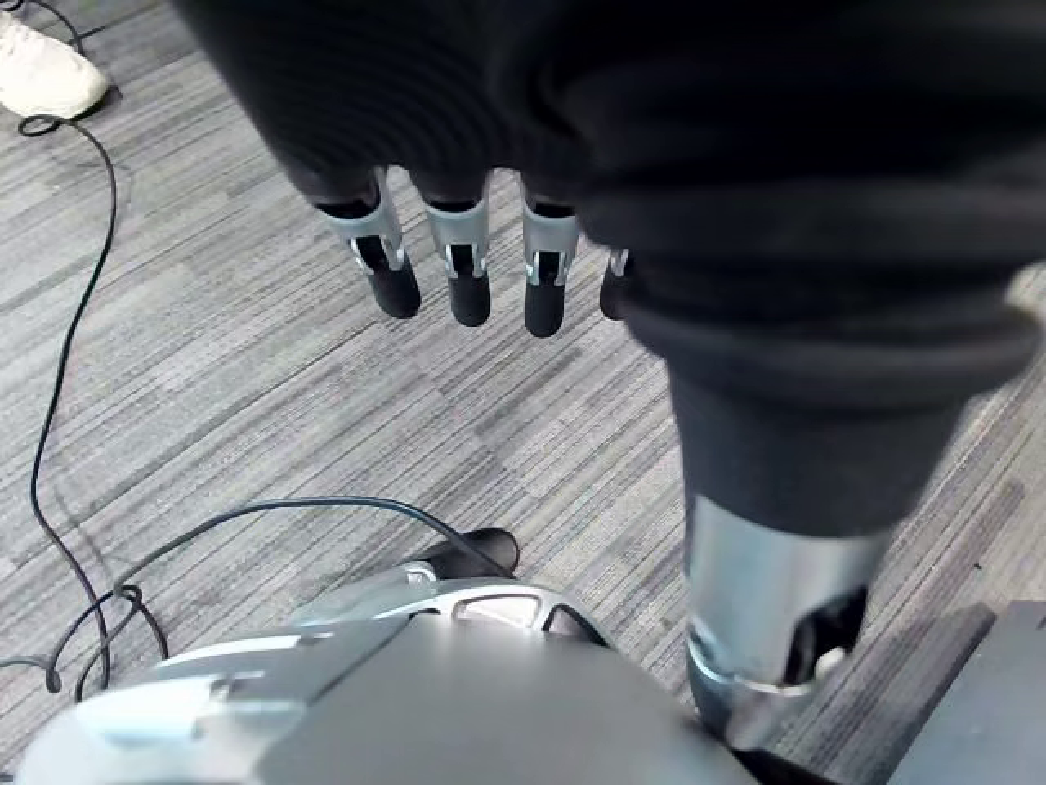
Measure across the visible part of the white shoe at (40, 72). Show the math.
Physical span ~ 11.3 cm
Opposite edges: (19, 113), (58, 41)
Apparent span = sqrt((58 - 19)**2 + (113 - 41)**2) = 82 px
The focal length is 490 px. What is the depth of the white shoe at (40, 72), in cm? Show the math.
Distance = focal length * physical span / apparent span = 490 * 11.3 / 82 = 67.5 cm
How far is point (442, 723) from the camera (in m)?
0.091
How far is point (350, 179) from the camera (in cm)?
8.5
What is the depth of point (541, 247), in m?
0.147
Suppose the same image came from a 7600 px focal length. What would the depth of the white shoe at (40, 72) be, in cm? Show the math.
Distance = focal length * physical span / apparent span = 7600 * 11.3 / 82 = 1047.3 cm
